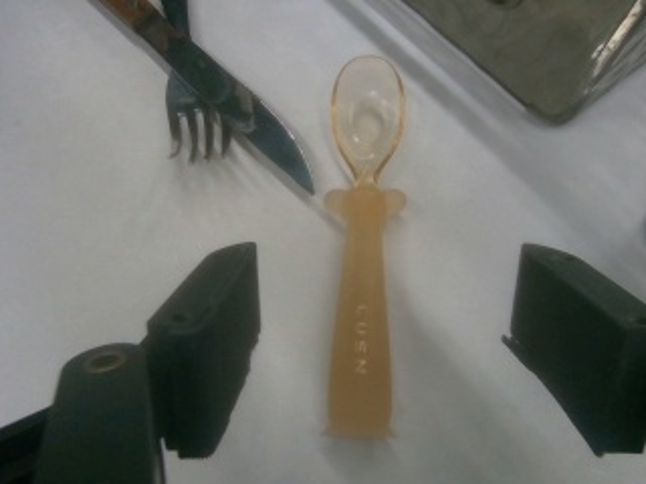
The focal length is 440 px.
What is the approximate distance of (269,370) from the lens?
13.7cm

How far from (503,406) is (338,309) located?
0.058 m

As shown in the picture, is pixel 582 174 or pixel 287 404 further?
pixel 582 174

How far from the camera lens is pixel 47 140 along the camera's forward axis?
0.175 meters

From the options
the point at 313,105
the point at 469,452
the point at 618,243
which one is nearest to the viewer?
the point at 469,452

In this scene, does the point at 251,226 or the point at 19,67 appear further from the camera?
the point at 19,67

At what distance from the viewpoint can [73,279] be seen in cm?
15.2

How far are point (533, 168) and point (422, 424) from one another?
0.099 metres

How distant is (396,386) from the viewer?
133 millimetres

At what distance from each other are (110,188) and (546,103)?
0.537 feet

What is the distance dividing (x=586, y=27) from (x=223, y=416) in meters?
0.142

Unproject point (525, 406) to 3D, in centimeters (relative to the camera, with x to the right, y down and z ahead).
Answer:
(6.1, 5.0, 12.8)

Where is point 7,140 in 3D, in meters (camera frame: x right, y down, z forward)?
(-0.122, -0.040, 0.176)

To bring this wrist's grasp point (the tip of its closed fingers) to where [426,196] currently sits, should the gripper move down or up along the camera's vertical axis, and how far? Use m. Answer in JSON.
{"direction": "up", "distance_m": 0.025}

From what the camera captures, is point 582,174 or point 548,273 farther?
point 582,174

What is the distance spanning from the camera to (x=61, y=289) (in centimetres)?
15.1

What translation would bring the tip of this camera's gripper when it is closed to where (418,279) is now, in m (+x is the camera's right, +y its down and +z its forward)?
(0.017, 0.004, 0.033)

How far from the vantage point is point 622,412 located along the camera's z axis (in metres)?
0.067

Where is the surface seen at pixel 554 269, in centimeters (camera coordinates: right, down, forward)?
(4.5, 0.5, 8.3)

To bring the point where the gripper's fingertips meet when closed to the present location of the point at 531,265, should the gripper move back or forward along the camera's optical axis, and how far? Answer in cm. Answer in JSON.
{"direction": "back", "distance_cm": 2.3}

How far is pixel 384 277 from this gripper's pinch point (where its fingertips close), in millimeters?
34

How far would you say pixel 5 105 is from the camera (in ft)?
0.598

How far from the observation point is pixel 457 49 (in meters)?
0.178

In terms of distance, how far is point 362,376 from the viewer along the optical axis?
0.393ft

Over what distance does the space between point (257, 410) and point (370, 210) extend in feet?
0.233

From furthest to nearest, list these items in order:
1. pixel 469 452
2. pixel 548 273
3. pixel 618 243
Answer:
pixel 618 243, pixel 469 452, pixel 548 273

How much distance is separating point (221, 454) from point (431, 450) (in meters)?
0.061
